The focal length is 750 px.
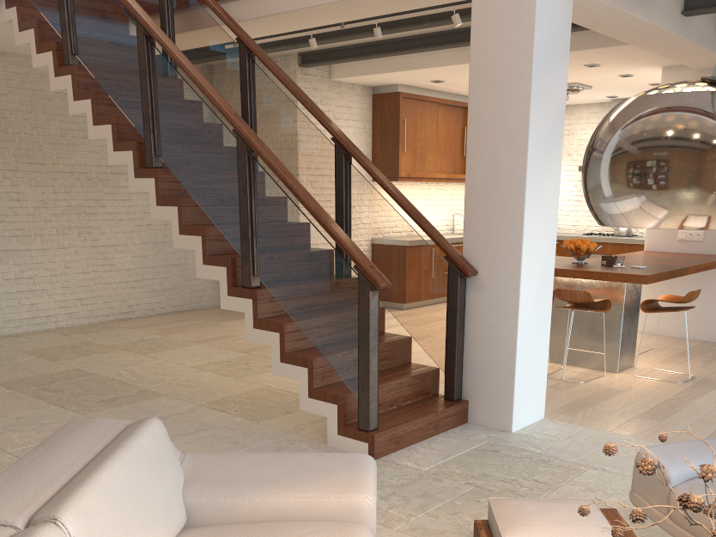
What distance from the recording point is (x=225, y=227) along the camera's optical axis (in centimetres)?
511

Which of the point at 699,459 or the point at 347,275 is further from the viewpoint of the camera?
the point at 347,275

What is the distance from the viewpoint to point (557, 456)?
437 centimetres

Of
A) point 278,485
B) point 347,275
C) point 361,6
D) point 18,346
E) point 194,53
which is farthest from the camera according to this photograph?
point 18,346

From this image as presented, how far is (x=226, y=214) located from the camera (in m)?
5.09

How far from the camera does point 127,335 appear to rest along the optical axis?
8.20 m

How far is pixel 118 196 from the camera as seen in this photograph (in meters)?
9.15

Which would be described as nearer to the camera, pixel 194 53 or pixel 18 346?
pixel 194 53

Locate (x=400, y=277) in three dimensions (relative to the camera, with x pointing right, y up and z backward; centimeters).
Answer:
(30, -7, -529)

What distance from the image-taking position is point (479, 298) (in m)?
4.94

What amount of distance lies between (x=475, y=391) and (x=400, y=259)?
1.05m

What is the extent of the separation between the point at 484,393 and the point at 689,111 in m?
4.01

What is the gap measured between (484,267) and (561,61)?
132 centimetres

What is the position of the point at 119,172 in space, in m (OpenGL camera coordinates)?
(-2.78, 1.09, -9.15)

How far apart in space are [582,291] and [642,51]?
263cm

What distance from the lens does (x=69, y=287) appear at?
28.6ft

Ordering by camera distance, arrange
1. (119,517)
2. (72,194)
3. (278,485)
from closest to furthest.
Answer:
(119,517), (278,485), (72,194)

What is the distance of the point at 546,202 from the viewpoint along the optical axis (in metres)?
4.88

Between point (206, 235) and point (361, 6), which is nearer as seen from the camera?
point (206, 235)

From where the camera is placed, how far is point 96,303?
29.4 ft

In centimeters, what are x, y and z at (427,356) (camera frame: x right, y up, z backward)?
(67, -84, -719)

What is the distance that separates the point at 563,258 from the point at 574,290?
1.29 metres

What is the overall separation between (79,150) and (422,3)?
4663 mm
